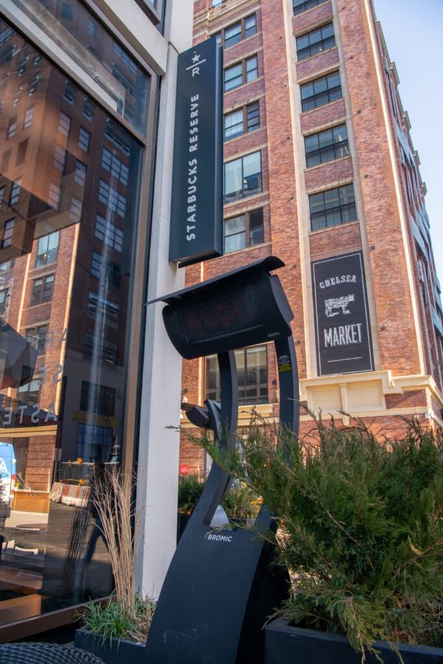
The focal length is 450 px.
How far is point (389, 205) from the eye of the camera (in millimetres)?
16719

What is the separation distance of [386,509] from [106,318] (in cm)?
356

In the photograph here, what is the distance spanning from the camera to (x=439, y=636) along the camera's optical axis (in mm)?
1737

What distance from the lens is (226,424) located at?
2.80 m

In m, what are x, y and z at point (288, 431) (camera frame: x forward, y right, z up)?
(2.12, 0.31, -0.46)

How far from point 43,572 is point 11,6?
16.3 feet

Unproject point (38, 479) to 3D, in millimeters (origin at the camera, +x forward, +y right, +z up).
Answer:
(3846, -1548, -1249)

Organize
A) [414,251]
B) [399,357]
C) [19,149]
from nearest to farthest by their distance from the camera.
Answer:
1. [19,149]
2. [399,357]
3. [414,251]

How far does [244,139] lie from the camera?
21188 mm

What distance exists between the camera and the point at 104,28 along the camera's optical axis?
5.14 m

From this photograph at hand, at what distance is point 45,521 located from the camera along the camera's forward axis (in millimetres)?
3818

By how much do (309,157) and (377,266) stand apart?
20.4 ft

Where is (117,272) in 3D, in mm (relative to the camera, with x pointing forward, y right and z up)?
(4922, -1124, 650)

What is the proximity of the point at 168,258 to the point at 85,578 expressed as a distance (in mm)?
3272

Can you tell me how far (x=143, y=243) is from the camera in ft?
16.6

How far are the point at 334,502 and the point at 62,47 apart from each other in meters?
5.08

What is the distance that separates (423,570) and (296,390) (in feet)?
3.66

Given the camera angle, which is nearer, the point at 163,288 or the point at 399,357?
the point at 163,288

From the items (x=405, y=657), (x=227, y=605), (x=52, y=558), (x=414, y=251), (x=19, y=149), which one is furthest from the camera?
(x=414, y=251)

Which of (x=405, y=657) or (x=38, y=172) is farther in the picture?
(x=38, y=172)

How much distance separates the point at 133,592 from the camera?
2984mm

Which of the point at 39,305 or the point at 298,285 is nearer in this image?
the point at 39,305

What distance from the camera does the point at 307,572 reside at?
6.04 ft
